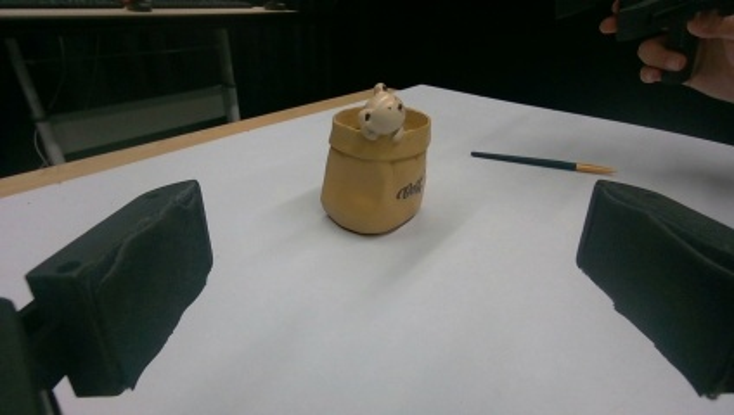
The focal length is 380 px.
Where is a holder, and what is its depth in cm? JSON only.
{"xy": [373, 170], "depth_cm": 25.3}
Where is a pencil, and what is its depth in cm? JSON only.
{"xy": [542, 161], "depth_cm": 40.8}
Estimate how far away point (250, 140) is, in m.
0.44
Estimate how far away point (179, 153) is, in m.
0.40
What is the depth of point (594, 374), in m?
0.18
